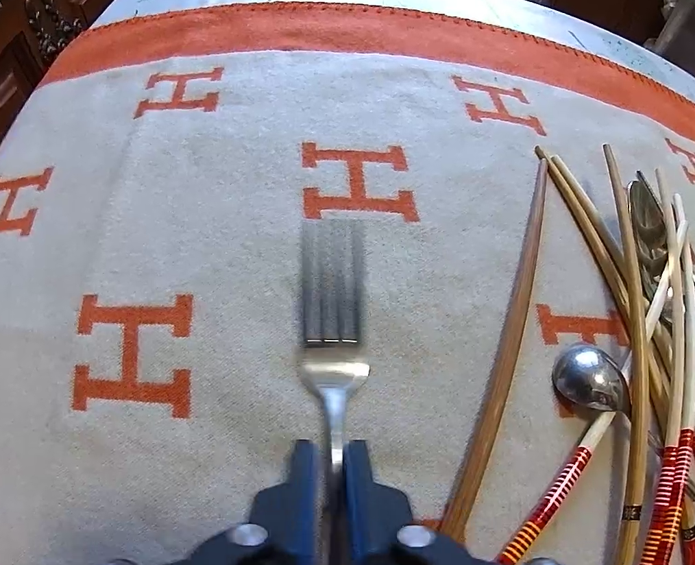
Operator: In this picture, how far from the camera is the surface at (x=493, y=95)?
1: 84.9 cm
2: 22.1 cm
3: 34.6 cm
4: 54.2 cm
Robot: 2
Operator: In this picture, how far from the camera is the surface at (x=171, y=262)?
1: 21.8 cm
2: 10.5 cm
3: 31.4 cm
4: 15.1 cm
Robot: 4
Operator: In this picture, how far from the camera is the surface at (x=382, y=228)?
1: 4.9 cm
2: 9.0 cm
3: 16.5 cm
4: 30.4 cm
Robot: 3
